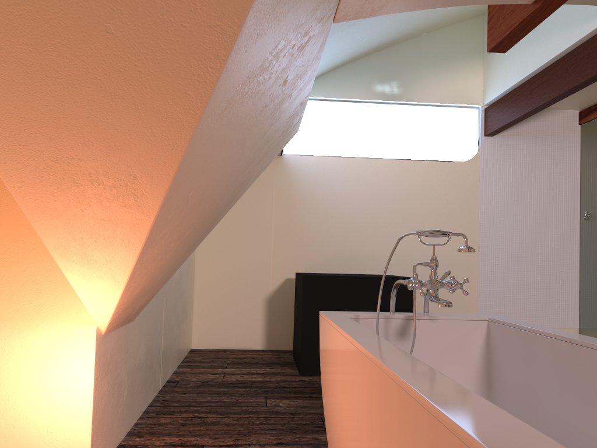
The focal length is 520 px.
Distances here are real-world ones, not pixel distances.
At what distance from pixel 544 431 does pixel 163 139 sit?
1516 millimetres

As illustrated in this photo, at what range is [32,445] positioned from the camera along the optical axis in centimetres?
198

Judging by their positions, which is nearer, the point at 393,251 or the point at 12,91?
the point at 12,91

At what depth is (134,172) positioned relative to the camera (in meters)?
1.20

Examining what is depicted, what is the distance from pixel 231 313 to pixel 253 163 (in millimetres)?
3079

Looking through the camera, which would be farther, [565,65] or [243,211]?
[243,211]

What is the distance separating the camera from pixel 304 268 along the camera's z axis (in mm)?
5084

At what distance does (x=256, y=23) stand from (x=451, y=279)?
4.43 ft

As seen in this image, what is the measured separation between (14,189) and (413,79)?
472 centimetres

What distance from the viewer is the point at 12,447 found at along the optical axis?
77.8 inches

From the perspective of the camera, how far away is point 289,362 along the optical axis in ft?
14.6

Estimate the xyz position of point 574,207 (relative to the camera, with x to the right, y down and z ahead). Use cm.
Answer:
(284, -38, 532)

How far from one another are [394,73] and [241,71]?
458 cm

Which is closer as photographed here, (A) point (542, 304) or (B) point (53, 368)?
(B) point (53, 368)

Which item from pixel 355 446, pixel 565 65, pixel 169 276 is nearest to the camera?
pixel 355 446

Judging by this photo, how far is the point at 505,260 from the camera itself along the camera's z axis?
206 inches

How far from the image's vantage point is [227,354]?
15.5 feet

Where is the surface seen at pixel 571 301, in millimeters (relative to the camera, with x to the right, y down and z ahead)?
(2789, 579, 5286)

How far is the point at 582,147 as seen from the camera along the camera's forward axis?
17.5 feet

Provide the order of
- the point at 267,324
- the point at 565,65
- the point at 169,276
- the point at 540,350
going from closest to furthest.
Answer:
the point at 540,350 → the point at 169,276 → the point at 565,65 → the point at 267,324

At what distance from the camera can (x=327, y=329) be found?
6.68 ft

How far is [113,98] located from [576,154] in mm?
5462

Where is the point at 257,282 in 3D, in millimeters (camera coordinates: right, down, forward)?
(-401, 365, 5045)
